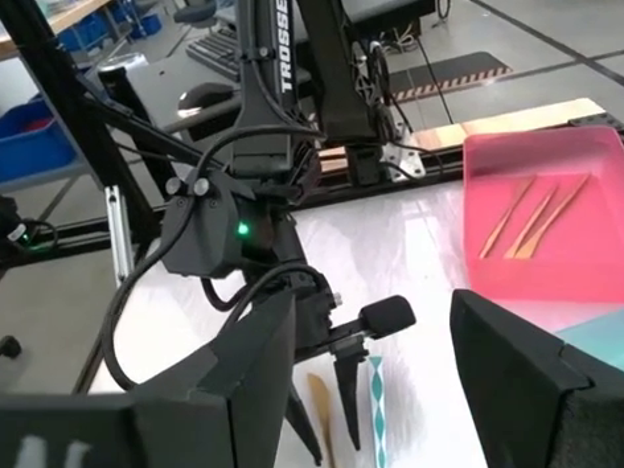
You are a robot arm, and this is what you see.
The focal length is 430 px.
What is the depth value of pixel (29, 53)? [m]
0.492 metres.
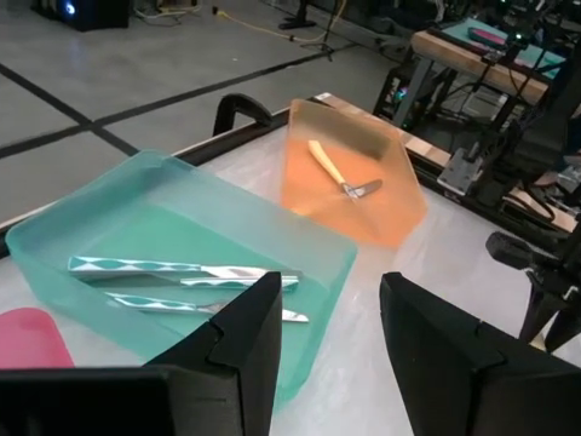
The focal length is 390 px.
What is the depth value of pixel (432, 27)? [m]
1.941 metres.
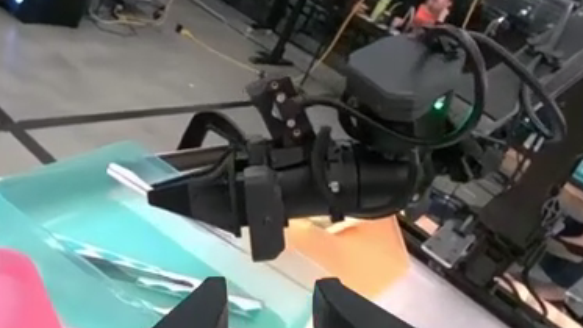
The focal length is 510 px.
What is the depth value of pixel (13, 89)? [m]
2.348 metres.
